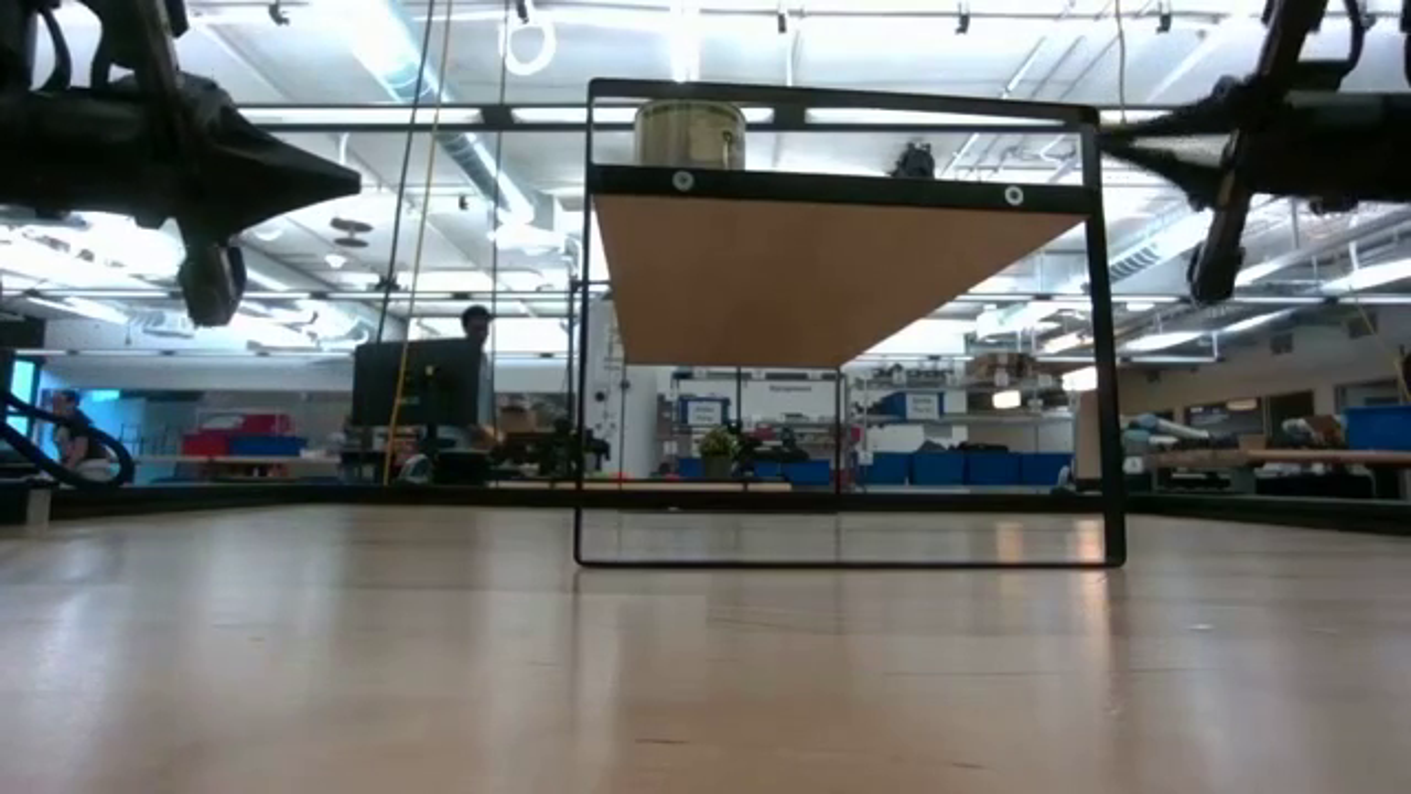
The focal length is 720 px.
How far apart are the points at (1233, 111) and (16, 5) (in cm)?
64.5
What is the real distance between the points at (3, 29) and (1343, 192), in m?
0.703
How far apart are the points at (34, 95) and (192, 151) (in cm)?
7.1
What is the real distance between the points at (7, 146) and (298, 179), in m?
0.122
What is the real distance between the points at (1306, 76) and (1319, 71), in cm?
0.9
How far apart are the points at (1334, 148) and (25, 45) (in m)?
0.686
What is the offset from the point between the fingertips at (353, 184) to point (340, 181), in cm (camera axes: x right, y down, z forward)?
-0.3, 0.2, -0.9
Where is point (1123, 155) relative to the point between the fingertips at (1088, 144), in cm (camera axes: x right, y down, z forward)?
1.2, 1.3, -1.7
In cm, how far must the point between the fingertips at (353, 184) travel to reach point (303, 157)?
2.8
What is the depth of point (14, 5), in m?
0.364
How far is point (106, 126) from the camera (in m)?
0.356
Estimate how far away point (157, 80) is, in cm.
35.5
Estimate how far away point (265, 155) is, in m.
0.386
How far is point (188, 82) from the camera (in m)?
0.414
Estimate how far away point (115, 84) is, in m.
0.382
